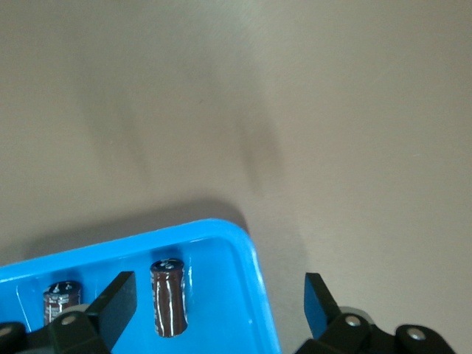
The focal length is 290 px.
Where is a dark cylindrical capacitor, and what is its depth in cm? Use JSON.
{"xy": [167, 271], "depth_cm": 23.4}
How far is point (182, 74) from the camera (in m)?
0.25
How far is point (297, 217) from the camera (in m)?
0.26
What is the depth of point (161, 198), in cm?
26.0
